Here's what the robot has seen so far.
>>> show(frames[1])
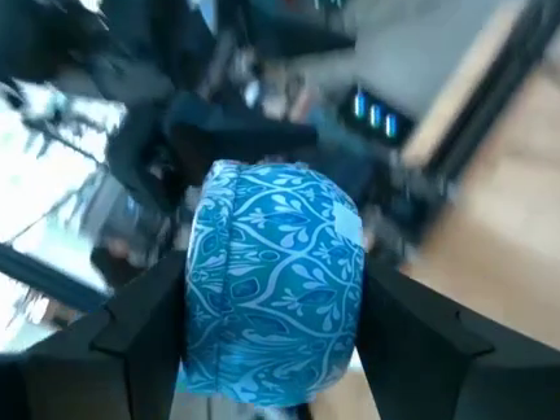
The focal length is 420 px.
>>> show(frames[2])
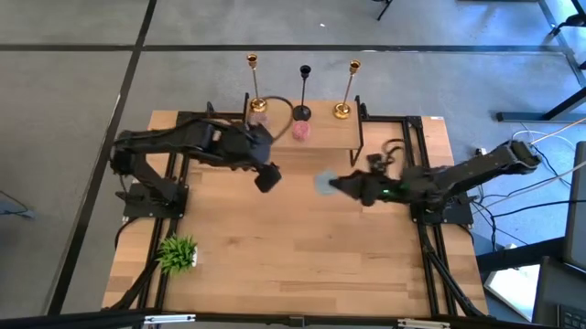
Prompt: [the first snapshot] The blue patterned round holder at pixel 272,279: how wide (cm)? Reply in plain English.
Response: I'd put it at 3.7 centimetres.

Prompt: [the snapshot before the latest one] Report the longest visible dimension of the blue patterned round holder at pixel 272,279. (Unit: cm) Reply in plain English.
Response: Probably 5.5 centimetres.

